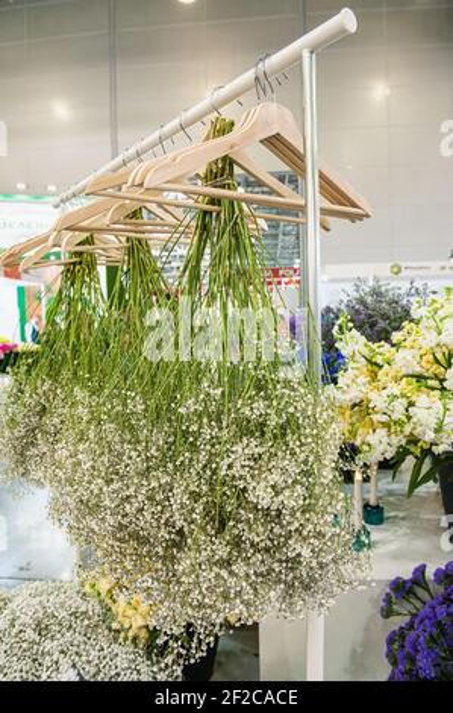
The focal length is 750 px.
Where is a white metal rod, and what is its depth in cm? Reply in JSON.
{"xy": [314, 304], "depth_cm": 117.6}
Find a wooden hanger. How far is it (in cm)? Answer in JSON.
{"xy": [247, 135], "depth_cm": 110.7}
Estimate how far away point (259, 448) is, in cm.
103.3
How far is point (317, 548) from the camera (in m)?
1.056
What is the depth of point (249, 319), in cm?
110.8
